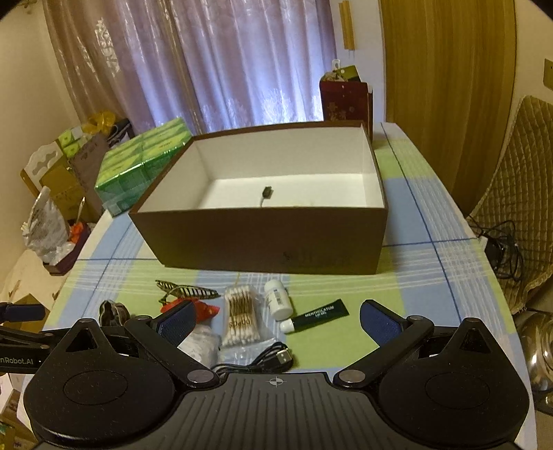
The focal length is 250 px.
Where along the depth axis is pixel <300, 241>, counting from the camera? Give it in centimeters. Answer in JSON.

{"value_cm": 30.0}

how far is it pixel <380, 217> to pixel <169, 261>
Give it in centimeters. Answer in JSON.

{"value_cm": 31.0}

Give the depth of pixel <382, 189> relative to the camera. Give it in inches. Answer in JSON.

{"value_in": 10.5}

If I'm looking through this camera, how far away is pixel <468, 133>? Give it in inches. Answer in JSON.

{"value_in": 24.2}

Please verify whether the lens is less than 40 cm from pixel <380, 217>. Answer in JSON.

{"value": true}

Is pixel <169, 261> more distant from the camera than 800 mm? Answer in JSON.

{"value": false}

